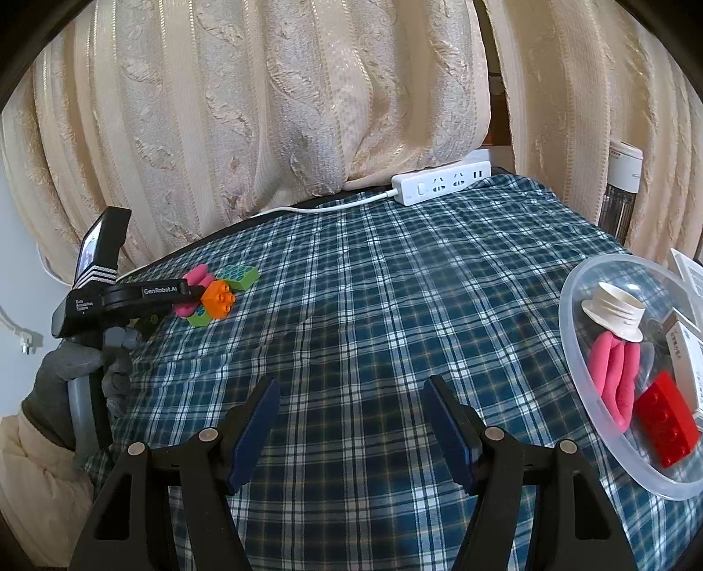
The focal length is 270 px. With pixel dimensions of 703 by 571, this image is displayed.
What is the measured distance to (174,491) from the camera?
13.9 cm

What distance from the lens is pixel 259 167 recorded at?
0.404 m

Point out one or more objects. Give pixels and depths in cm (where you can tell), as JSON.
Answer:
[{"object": "white power strip", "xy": [440, 182], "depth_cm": 37.4}, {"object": "clear plastic bowl", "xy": [578, 366]}]

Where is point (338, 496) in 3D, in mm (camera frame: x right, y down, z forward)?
(-9, 108, 130)

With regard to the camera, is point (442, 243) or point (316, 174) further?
point (316, 174)

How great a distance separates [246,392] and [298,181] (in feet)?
1.232

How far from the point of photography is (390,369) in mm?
188

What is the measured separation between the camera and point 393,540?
0.103 meters

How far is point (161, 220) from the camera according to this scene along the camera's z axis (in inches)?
17.90

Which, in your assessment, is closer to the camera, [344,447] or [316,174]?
[344,447]

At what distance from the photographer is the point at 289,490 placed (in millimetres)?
136

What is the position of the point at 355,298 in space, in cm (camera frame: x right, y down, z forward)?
(0.2, -1.0, 25.2)

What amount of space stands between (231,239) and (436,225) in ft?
1.170

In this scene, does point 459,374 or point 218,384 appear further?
point 218,384

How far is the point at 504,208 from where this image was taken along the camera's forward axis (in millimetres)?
322

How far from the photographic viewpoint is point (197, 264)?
41.6 cm

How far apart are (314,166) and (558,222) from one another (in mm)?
374

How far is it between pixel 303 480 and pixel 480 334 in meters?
0.161
